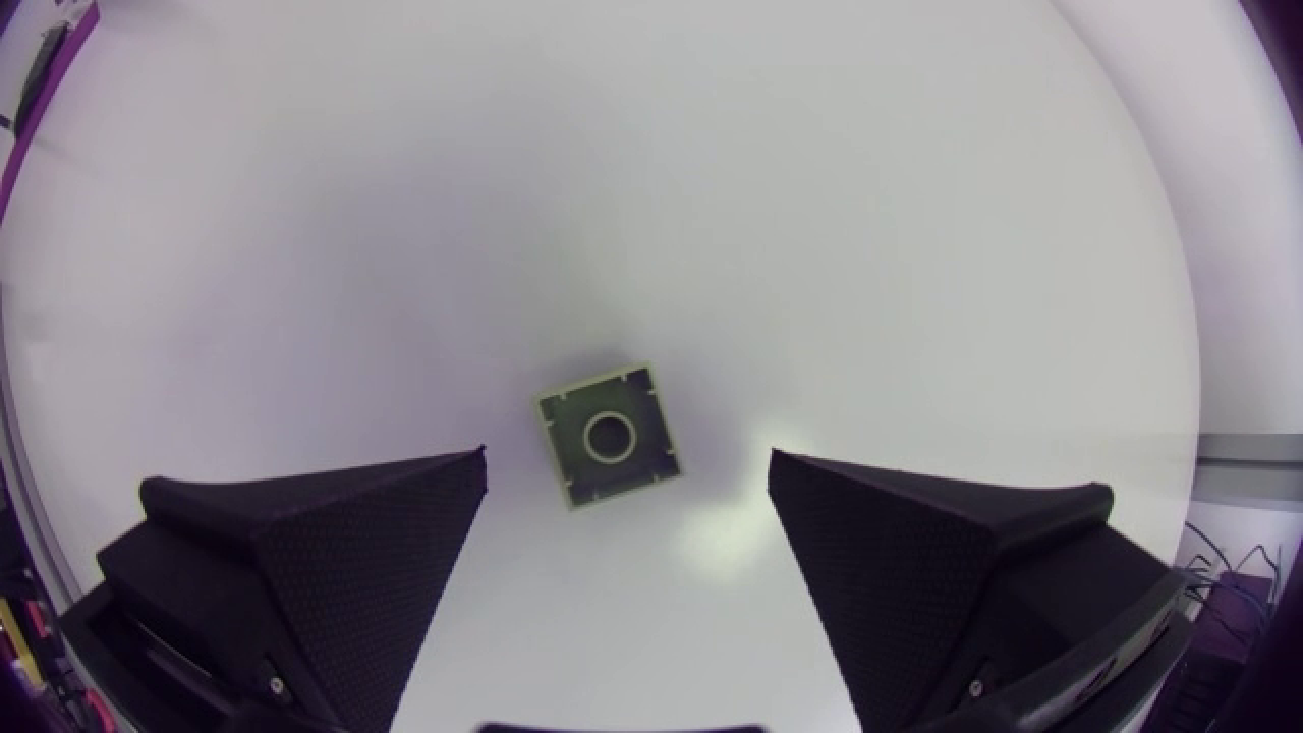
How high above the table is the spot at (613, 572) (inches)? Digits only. 0.0
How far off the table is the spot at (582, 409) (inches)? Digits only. 0.8
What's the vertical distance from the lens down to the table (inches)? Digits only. 5.4
